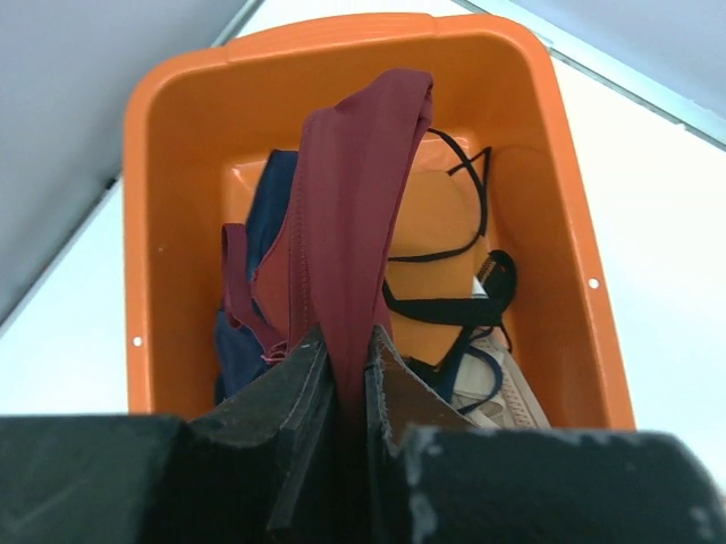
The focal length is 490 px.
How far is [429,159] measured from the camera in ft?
1.204

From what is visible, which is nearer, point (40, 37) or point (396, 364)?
point (396, 364)

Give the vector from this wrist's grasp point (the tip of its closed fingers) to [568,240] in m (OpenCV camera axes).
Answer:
(0.126, -0.037, 0.143)

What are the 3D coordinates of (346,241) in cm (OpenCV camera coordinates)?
(-0.4, -0.8, 13.1)

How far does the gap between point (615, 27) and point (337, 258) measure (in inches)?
15.77

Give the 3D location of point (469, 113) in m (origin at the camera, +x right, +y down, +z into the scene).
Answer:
(0.081, -0.120, 0.373)

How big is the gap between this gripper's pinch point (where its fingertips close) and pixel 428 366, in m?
0.175

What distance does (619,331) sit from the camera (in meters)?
0.382

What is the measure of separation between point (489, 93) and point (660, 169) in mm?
177

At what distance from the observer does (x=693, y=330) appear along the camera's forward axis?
1.244ft

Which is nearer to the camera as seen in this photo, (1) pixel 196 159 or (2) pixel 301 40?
(2) pixel 301 40

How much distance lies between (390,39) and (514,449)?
0.337m

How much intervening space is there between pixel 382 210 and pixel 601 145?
1.176 ft

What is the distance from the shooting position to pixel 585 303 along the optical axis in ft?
0.924

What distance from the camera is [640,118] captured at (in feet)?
1.374

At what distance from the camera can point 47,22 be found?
0.336m

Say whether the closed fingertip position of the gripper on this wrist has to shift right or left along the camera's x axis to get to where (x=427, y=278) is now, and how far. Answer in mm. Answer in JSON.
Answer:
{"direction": "right", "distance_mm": 46}

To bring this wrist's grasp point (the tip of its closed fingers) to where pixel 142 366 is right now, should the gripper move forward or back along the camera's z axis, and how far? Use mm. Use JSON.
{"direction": "forward", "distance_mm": 140}

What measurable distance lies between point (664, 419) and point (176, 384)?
1.166ft

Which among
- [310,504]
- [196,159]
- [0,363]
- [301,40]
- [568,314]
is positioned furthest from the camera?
[0,363]

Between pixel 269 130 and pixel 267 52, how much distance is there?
0.220 feet

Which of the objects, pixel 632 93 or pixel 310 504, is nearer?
pixel 310 504

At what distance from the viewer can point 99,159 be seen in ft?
1.455

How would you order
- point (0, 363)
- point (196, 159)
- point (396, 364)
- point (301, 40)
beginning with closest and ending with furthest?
point (396, 364) → point (301, 40) → point (196, 159) → point (0, 363)

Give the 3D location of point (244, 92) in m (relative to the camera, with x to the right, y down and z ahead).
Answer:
(-0.084, -0.127, 0.349)

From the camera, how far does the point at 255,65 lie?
1.086 ft

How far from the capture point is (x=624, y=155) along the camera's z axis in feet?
1.353
